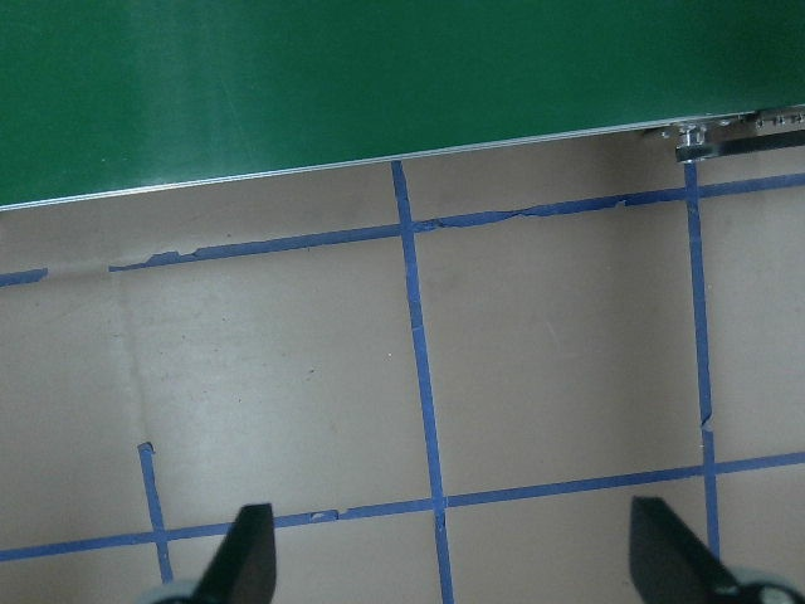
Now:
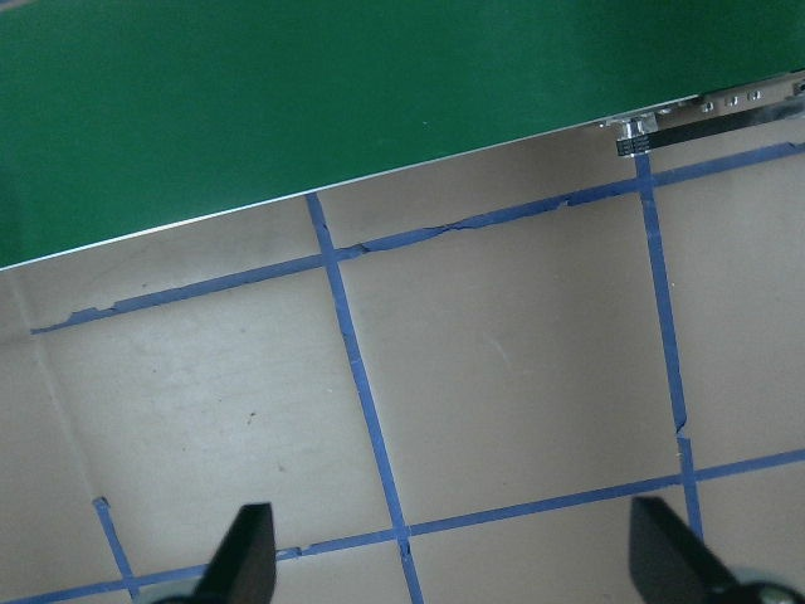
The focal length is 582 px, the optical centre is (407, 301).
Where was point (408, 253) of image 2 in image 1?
[478, 232]
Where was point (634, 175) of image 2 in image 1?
[683, 185]
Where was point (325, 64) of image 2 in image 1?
[446, 46]
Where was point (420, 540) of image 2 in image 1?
[456, 512]
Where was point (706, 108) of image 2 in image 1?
[758, 126]
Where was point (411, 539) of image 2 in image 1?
[448, 510]
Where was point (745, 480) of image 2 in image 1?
[760, 476]
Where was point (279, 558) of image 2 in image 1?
[316, 521]
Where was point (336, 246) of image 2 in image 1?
[414, 218]
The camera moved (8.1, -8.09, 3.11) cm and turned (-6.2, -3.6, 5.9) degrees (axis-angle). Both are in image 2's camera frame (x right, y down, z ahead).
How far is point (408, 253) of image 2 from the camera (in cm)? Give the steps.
In image 1: (478, 232)
Lens distortion: small
Without the rotation = (478, 232) rotated by (6.2, 3.6, -5.9) degrees = (506, 157)
Parallax in x = 506 - 408 = 98 px
Pixels from centre = 506 - 407 = 99 px
Depth = (focal length · move right - pixels from centre · move ahead) / parallax = (582 · 8.1 - 99 · 3.11) / 98 = (4714.2 - 307.89) / 98 = 4406.31 / 98 = 45.0 cm
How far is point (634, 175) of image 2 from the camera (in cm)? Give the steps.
In image 1: (683, 185)
Lens distortion: small
Without the rotation = (683, 185) rotated by (6.2, 3.6, -5.9) degrees = (721, 81)
Parallax in y = 81 - 175 = -94 px
Pixels from centre = 81 - 301 = -220 px
Depth = (focal length · move down - pixels from centre · move ahead) / parallax = (582 · (-8.09) - (-220) · 3.11) / (-94) = (-4708.38 - (-684.2)) / (-94) = -4024.18 / (-94) = 42.8 cm
